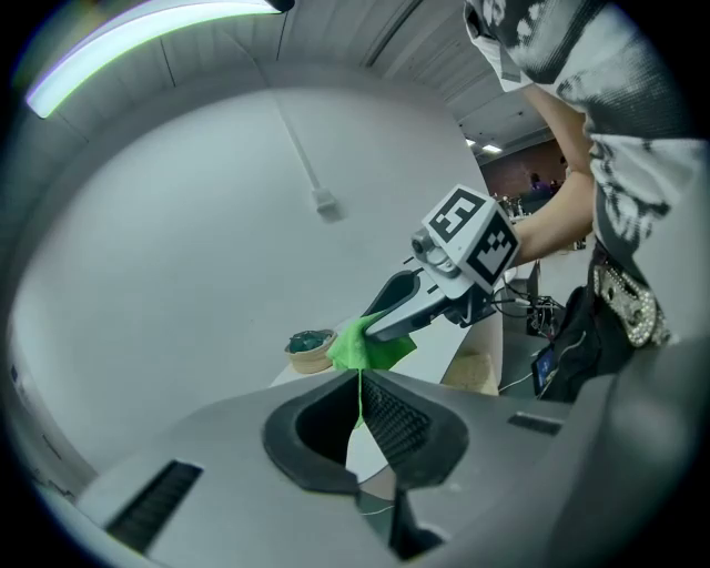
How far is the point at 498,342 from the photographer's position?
693 millimetres

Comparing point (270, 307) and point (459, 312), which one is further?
point (270, 307)

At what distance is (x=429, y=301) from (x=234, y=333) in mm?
778

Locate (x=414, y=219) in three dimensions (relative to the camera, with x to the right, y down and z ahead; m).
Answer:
(0.380, -0.424, 1.001)

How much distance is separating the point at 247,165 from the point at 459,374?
133.7cm

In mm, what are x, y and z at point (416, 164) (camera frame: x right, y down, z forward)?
(442, -867, 1014)

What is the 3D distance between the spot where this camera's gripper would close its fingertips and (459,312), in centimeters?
12.5

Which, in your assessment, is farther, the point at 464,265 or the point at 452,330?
the point at 452,330

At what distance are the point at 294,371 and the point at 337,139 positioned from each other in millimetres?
1177

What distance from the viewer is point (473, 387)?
0.514m

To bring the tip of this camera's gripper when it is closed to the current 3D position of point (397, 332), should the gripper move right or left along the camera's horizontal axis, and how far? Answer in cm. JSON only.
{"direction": "right", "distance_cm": 3.9}

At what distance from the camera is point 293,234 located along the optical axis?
714 millimetres

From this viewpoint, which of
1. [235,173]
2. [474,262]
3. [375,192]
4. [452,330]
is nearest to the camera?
[474,262]

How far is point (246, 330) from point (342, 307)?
0.451 m

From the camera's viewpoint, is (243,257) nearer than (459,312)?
No

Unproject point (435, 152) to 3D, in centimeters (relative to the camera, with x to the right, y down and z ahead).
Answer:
(67.2, -111.2, 110.8)

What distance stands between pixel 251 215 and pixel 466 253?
798 mm

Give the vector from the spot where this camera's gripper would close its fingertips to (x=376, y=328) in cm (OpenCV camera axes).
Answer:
(1.6, -0.4, 7.3)

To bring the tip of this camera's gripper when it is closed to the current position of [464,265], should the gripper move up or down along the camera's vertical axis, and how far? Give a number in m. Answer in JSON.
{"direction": "up", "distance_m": 0.069}

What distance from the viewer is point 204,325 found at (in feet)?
1.851

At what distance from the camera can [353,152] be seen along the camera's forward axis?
0.815m

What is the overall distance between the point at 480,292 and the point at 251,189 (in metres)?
0.879

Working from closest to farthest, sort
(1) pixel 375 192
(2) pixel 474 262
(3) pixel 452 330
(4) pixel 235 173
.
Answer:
(2) pixel 474 262 < (3) pixel 452 330 < (4) pixel 235 173 < (1) pixel 375 192

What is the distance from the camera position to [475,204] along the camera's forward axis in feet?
0.389

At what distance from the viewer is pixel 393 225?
36.70 inches

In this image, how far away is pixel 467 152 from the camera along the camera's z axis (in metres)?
1.349

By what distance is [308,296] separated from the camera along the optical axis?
0.751 m
